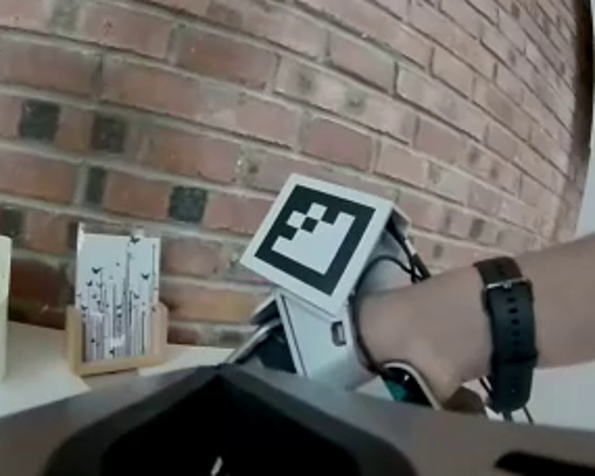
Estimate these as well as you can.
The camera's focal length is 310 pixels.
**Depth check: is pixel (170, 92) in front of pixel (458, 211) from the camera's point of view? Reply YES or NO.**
YES

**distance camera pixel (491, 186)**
0.601 m

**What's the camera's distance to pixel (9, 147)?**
0.225 m

